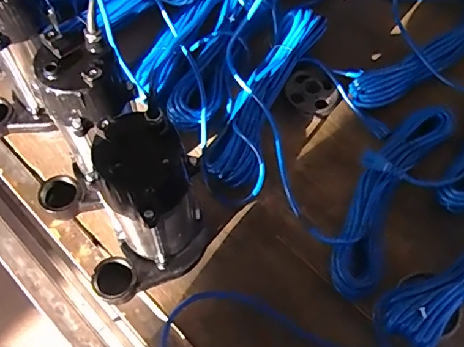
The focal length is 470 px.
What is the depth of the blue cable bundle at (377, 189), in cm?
68.6
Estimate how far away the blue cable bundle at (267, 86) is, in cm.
75.2
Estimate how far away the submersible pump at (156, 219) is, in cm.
51.5
